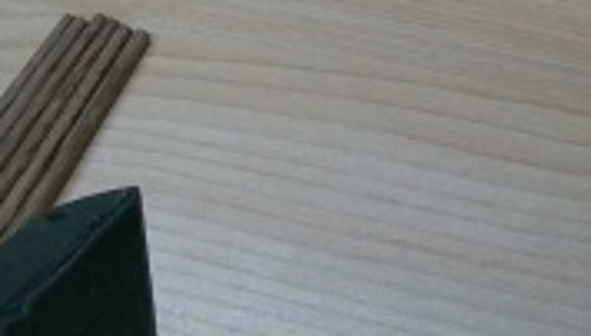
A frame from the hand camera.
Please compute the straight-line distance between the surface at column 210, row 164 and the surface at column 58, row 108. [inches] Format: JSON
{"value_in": 2.0}

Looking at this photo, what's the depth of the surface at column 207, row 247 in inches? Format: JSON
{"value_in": 7.3}

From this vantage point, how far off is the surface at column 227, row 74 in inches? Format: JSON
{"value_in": 8.5}

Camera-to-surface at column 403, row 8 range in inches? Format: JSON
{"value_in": 8.5}

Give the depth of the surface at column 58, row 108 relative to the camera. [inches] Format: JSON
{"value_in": 8.6}

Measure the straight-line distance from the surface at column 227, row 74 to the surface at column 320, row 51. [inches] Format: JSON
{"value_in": 1.1}

